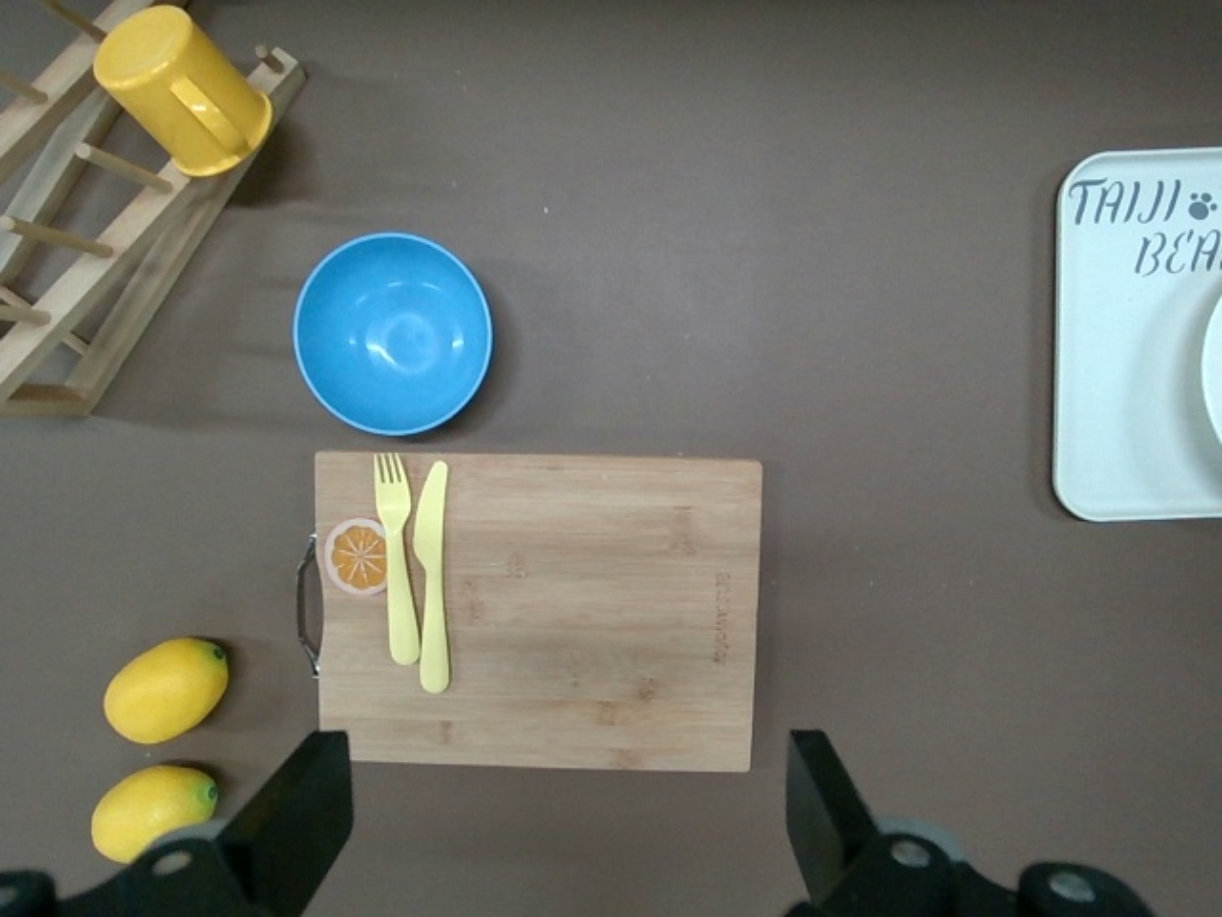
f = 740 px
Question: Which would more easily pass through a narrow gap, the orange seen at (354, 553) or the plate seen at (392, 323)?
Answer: The orange

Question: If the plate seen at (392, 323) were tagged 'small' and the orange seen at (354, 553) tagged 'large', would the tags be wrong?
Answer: Yes

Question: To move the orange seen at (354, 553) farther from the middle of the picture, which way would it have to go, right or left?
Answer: Left

